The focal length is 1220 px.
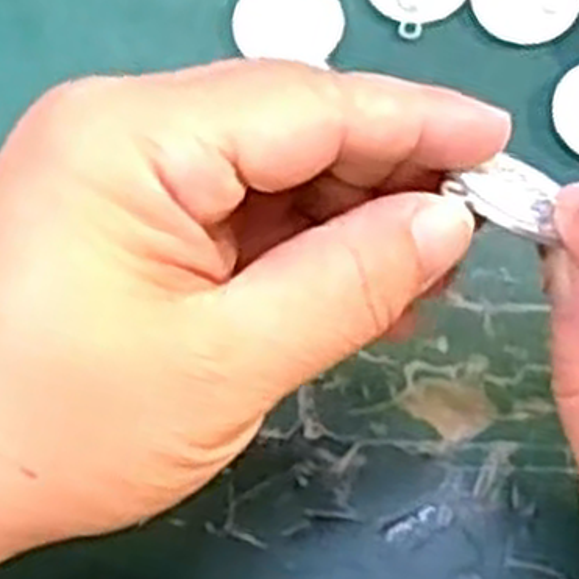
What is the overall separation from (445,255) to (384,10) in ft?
0.441

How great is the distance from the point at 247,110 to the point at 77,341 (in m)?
0.046

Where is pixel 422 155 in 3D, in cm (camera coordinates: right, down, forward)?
(2.4, -2.4, 21.8)

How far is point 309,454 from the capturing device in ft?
0.972

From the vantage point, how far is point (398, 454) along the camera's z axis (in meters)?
0.296

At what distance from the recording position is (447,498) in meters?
0.293

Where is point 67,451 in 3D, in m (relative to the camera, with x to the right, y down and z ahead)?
(-0.034, 0.025, 0.197)

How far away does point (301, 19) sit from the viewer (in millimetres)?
332

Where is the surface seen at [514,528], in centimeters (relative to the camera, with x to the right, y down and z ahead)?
(5.3, 5.6, 29.0)

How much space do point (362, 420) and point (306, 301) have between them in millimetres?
100

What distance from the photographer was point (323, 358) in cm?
20.7

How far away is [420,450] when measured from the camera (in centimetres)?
29.6

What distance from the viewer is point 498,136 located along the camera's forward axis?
0.227m

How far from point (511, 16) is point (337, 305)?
0.512ft

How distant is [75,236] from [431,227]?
0.062 m

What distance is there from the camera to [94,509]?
0.674 ft

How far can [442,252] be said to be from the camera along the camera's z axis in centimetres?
21.8

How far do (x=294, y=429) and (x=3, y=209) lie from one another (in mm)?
116
